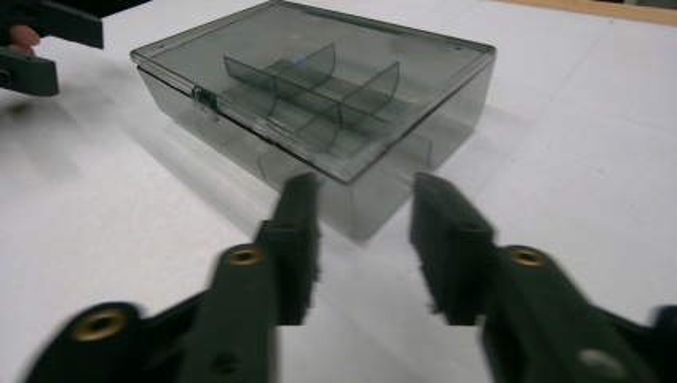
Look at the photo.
The surface at (468, 264) nearer to the lens than the surface at (312, 165)?
Answer:
Yes.
Please identify which of the surface at (285, 42) and the surface at (26, 311) is nearest the camera. Reply in plain English.
Answer:
The surface at (26, 311), it seems.
distance camera the surface at (401, 117)
Reply in plain English.
Answer:
I'd estimate 14.7 centimeters.
i need the depth for the surface at (139, 37)
Reply in plain English.
Answer:
Roughly 36.9 centimeters.
what is distance of the surface at (508, 351) to the camera
Reply in plain English.
Answer:
Looks like 6.4 centimeters.
Distance between the surface at (468, 264) and the surface at (508, 351) please
Reply in plain English.
Answer:
Estimated: 1.8 centimeters.
What distance separates the surface at (26, 311) from the surface at (401, 117)? Reply in plain English.
Answer:
Estimated: 18.8 centimeters.
